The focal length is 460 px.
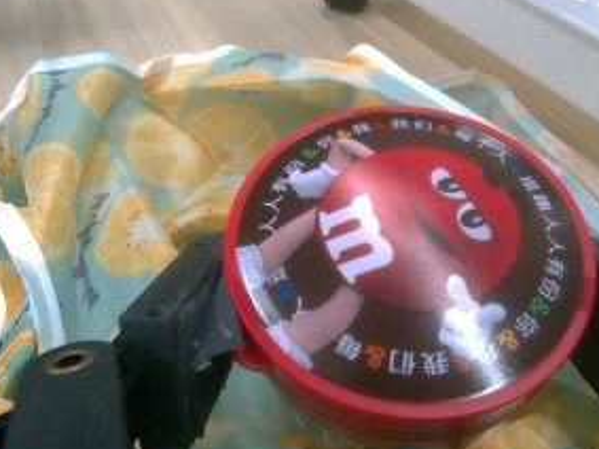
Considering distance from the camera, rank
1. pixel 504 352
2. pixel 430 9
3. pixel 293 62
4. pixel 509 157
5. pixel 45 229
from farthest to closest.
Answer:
pixel 430 9 → pixel 293 62 → pixel 45 229 → pixel 509 157 → pixel 504 352

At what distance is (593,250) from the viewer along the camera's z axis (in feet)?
0.250

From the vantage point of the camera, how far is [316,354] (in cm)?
7.0

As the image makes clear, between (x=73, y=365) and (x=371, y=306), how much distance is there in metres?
0.044

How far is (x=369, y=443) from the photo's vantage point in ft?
0.252

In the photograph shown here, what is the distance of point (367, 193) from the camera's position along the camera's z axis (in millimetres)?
85

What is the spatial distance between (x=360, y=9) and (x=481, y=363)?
0.350 meters

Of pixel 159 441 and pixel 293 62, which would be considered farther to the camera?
pixel 293 62

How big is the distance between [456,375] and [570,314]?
0.89 inches

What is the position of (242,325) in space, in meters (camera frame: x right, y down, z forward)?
(-0.009, 0.017, 0.077)

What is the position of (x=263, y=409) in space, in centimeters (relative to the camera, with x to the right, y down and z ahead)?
(-1.1, 6.1, 15.4)

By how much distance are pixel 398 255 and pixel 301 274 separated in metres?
0.017

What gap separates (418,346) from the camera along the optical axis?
6.9cm

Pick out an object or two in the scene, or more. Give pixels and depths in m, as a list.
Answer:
- red-lidded candy tub (409,261): 0.076 m

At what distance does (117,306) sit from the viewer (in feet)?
0.460

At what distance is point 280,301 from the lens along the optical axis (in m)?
0.076

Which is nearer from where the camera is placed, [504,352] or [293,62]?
[504,352]

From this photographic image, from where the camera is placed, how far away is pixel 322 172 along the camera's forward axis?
0.294ft
